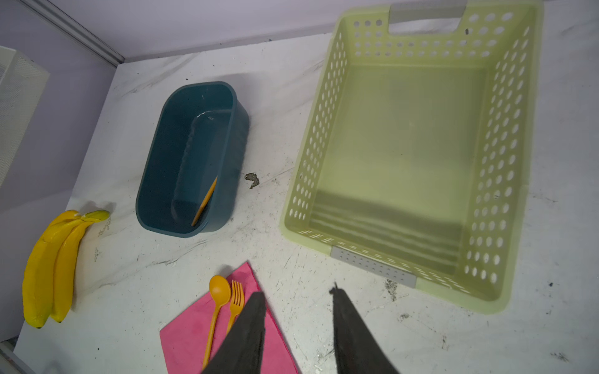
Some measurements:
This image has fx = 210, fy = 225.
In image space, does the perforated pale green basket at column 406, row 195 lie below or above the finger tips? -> The perforated pale green basket at column 406, row 195 appears above the finger tips in the picture.
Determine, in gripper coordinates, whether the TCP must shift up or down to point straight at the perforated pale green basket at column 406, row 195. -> You'd move down.
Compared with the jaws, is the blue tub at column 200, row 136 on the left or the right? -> Easy: left.
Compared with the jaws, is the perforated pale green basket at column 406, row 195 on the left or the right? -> Easy: right.
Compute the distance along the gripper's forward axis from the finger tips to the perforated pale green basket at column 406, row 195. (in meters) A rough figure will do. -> Looks like 0.18 m.
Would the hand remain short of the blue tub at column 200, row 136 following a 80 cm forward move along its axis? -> No
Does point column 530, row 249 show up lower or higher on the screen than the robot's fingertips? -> Point column 530, row 249 is higher in the image.
